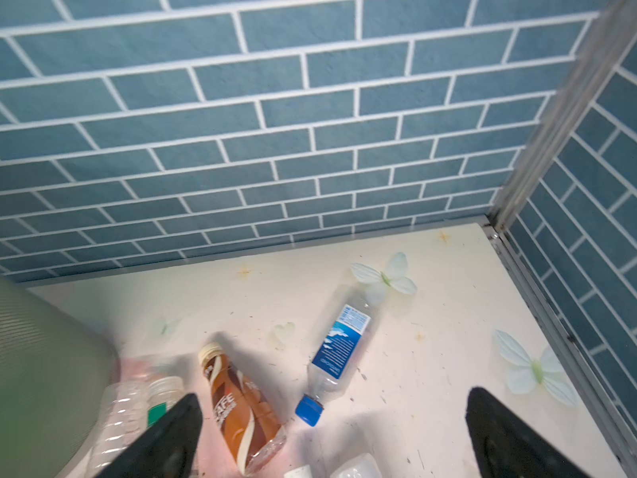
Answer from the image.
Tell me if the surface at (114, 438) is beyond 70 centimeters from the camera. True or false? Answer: False.
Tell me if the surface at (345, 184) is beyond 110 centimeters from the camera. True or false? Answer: False.
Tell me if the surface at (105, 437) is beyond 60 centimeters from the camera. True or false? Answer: False.
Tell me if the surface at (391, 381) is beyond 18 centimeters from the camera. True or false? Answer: True.
